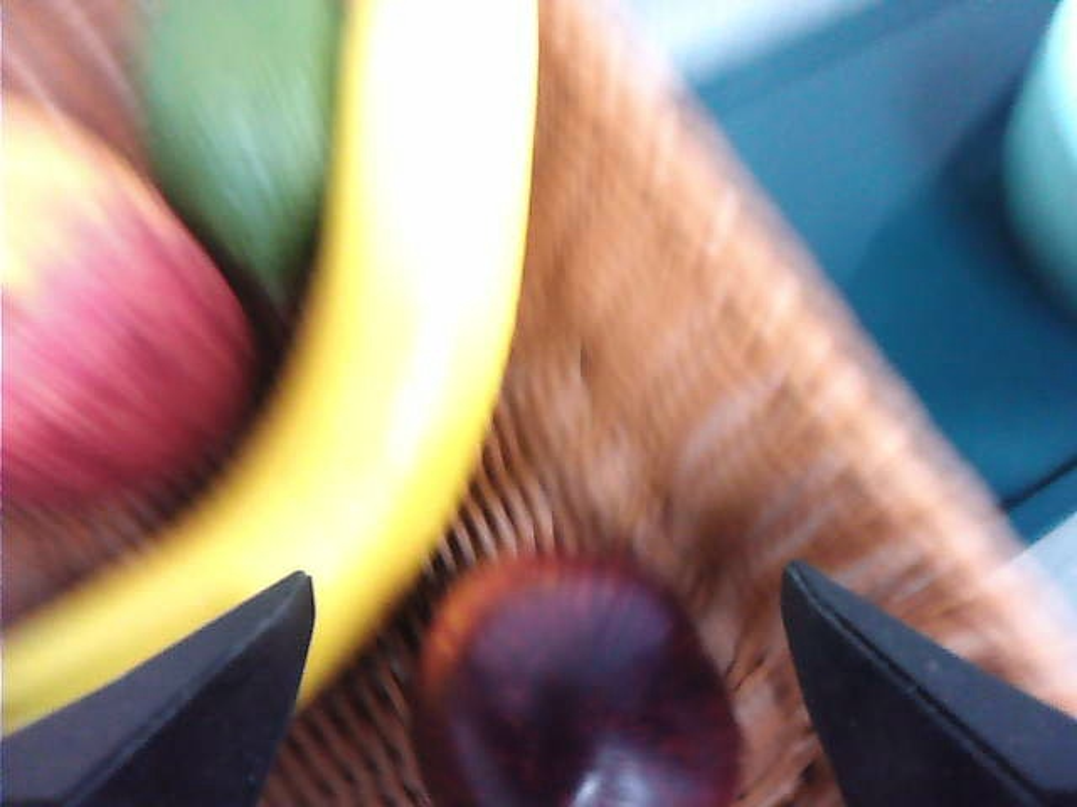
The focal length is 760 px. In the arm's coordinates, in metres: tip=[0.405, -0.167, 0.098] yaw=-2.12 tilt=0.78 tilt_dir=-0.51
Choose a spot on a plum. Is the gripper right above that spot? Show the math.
Plum: pixel (581, 690)
Where the gripper would land: (559, 600)
Gap right in the image ≈ 0.003 m
Gap up in the image ≈ -0.015 m
Image right, in the arm's axes = (cos(yaw), sin(yaw)) = (cos(-2.12), sin(-2.12)) = (-0.522, -0.853)
Image up, in the arm's axes = (-sin(yaw), cos(yaw)) = (0.853, -0.522)
Move = gap right · image right + gap up · image up = 0.003 · (-0.522, -0.853) + (-0.015) · (0.853, -0.522) = (-0.014, 0.005) m
New position = tip + move = (0.405, -0.167) + (-0.014, 0.005) = (0.391, -0.162) m
Distance to move = √((-0.014)² + 0.005²) = 0.015 m
Lined up (within 0.02 m)? 0.015 < 0.02, so yes
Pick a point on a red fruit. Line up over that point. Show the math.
Red fruit: pixel (110, 355)
Where the gripper would land: (559, 600)
Gap right in the image ≈ -0.083 m
Gap up in the image ≈ 0.044 m
Image right, in the arm's axes = (cos(yaw), sin(yaw)) = (cos(-2.12), sin(-2.12)) = (-0.522, -0.853)
Image up, in the arm's axes = (-sin(yaw), cos(yaw)) = (0.853, -0.522)
Move = gap right · image right + gap up · image up = -0.083 · (-0.522, -0.853) + 0.044 · (0.853, -0.522) = (0.081, 0.048) m
New position = tip + move = (0.405, -0.167) + (0.081, 0.048) = (0.486, -0.119) m
Distance to move = √(0.081² + 0.048²) = 0.094 m
Lined up before moving (within 0.02 m)? 0.094 ≥ 0.02, so no
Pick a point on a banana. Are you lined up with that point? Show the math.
Banana: pixel (397, 337)
Where the gripper would land: (559, 600)
Gap right in the image ≈ -0.032 m
Gap up in the image ≈ 0.052 m
Image right, in the arm's axes = (cos(yaw), sin(yaw)) = (cos(-2.12), sin(-2.12)) = (-0.522, -0.853)
Image up, in the arm's axes = (-sin(yaw), cos(yaw)) = (0.853, -0.522)
Move = gap right · image right + gap up · image up = -0.032 · (-0.522, -0.853) + 0.052 · (0.853, -0.522) = (0.061, 0.000) m
New position = tip + move = (0.405, -0.167) + (0.061, 0.000) = (0.466, -0.167) m
Distance to move = √(0.061² + 0.000²) = 0.061 m
Lined up (within 0.02 m)? 0.061 ≥ 0.02, so no
